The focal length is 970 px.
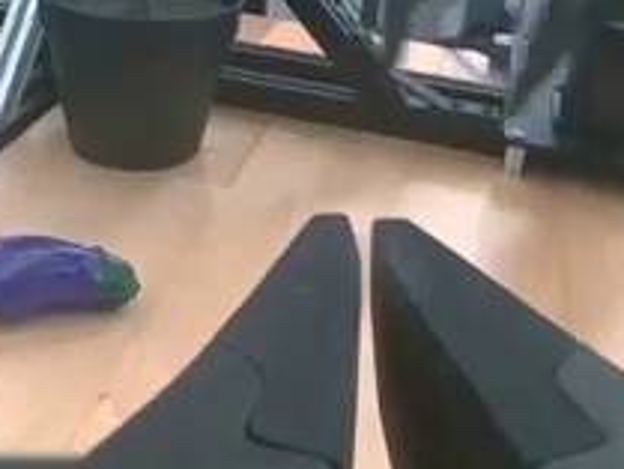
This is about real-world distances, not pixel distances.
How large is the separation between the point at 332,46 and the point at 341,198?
0.12m

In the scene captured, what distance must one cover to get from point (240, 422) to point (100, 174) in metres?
0.51

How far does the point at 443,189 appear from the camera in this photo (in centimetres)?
58.6

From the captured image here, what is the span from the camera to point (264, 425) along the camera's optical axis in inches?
2.50

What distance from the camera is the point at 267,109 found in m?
0.65

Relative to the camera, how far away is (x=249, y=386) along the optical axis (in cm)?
6.9

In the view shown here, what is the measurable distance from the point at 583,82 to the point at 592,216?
8.6 centimetres

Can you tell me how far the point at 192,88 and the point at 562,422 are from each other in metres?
0.50

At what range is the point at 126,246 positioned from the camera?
49.6 cm

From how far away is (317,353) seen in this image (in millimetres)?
75

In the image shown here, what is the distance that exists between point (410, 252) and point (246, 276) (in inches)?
15.46

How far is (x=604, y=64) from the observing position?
58.7 centimetres

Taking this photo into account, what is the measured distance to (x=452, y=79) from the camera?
0.68m

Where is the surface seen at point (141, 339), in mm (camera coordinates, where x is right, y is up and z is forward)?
(-76, -45, 434)

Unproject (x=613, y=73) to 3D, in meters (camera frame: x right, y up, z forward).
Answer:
(0.182, 0.099, 0.588)

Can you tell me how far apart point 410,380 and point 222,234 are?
431mm

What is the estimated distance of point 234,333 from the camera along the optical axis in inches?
3.05

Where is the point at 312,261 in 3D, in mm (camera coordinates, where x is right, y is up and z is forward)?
(0, -2, 94)
